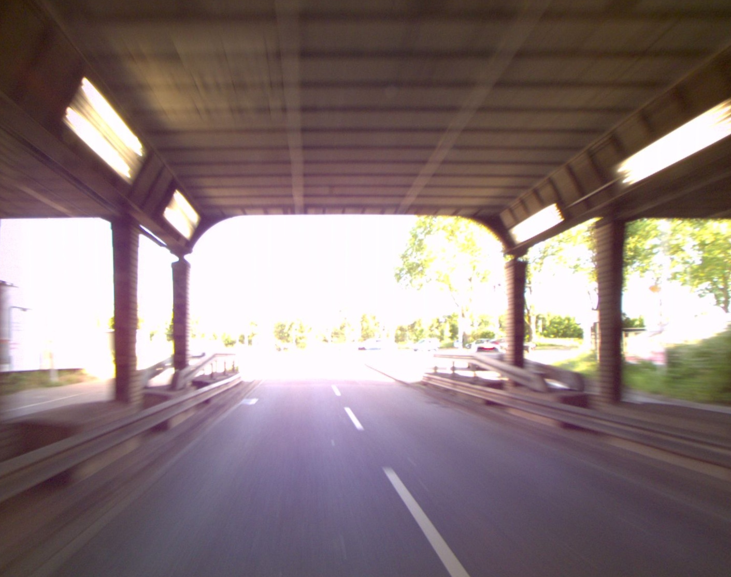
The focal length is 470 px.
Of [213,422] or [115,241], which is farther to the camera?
[213,422]

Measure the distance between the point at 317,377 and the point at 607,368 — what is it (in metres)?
17.0

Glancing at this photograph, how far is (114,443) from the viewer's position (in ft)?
17.6

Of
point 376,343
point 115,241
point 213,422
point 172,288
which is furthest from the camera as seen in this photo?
point 376,343

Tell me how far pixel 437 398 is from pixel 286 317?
64909 mm

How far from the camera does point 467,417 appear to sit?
11.5 m

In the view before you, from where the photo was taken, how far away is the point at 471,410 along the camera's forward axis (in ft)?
41.1

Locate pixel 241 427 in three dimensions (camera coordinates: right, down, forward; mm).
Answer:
(-2641, 2906, 9369)

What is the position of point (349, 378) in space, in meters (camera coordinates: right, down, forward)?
(-0.89, 4.46, 22.89)

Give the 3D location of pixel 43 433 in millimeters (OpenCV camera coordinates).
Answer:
(-3482, 1544, 4520)

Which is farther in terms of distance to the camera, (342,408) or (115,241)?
(342,408)

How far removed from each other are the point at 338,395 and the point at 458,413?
5.01 meters

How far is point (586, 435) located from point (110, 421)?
6.90 meters

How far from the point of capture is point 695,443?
5597mm

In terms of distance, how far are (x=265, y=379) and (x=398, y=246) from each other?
5984 cm

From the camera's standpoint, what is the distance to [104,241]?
6.97 m

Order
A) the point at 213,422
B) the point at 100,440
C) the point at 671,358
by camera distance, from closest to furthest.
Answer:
the point at 100,440
the point at 213,422
the point at 671,358

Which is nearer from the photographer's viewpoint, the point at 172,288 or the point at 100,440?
the point at 100,440

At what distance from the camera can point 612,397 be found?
7.76 metres

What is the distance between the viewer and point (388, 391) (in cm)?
1790

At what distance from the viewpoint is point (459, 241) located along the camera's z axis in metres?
72.1

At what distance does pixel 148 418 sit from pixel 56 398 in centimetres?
789

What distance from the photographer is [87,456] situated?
15.3 feet
